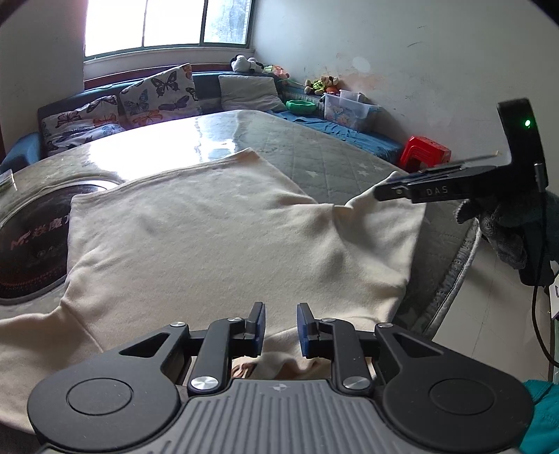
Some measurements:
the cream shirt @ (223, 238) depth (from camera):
9.7 inches
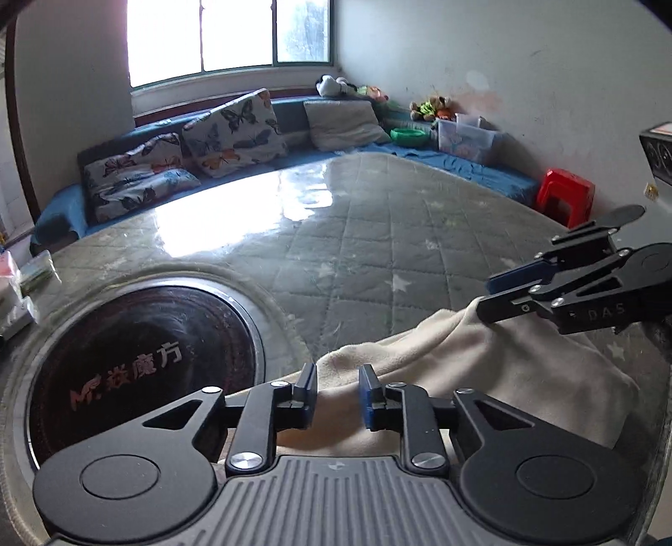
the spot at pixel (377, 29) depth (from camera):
81.2 inches
